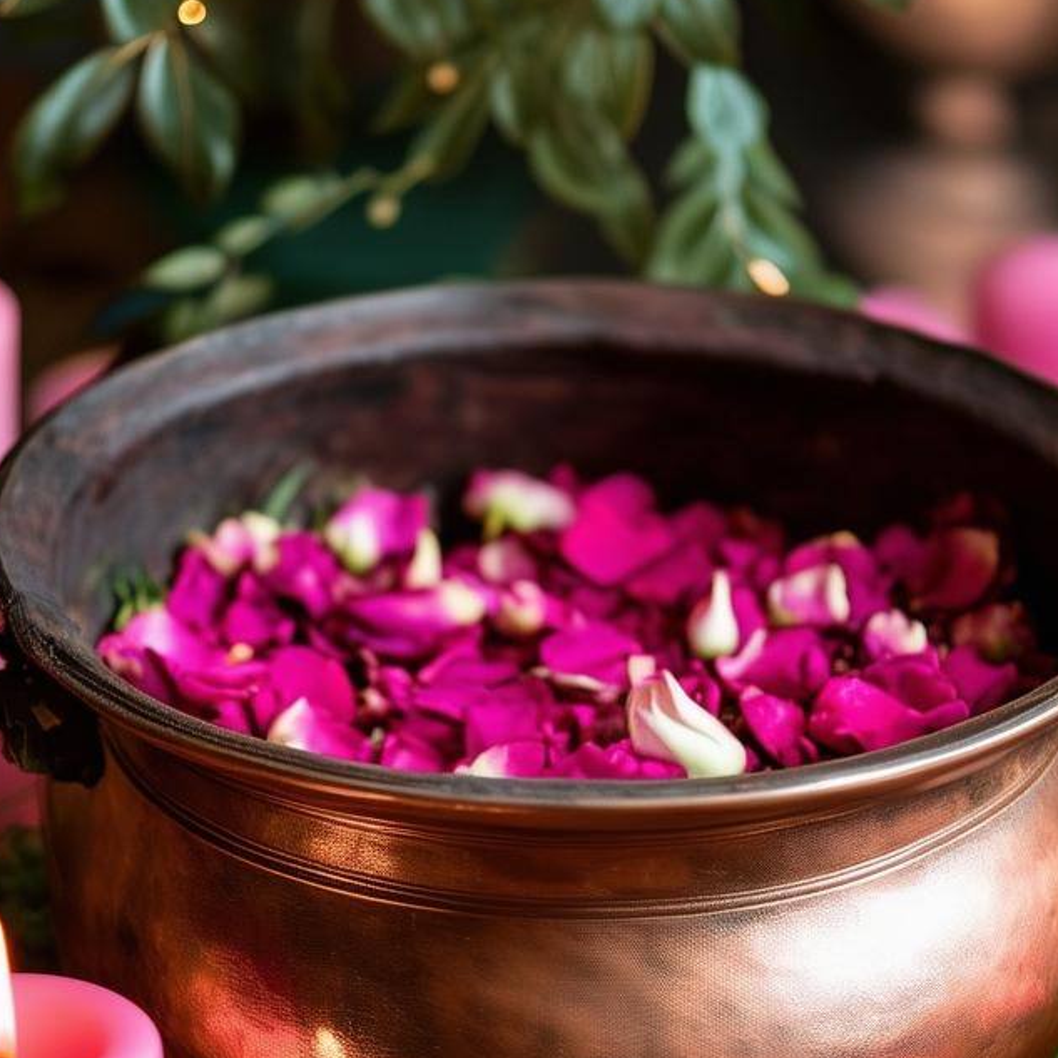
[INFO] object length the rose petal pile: 24.0 centimeters
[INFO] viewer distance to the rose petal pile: 105.7 centimeters
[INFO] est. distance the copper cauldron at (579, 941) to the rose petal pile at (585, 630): 16.6 centimeters
